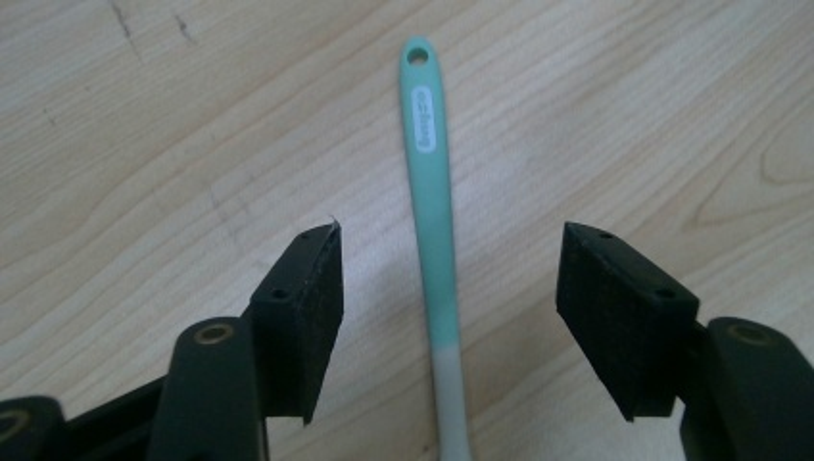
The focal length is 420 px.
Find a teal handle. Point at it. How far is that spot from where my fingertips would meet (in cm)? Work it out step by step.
Where the fingertips would meet: at (442, 258), depth ≈ 11.4 cm
Teal handle: at (423, 110), depth ≈ 14.7 cm
Ahead = object depth - fingertip depth = 14.7 - 11.4 = 3.3 cm
Right of the fingertips ≈ -0.4 cm
Down from the fingertips ≈ -5.0 cm
Straight-line distance = sqrt(ahead^2 + right^2 + down^2) = sqrt(3.3^2 + (-0.4)^2 + (-5.0)^2) = 6.0 cm
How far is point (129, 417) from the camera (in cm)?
6.3
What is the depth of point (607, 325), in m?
0.083
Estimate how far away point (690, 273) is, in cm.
13.7
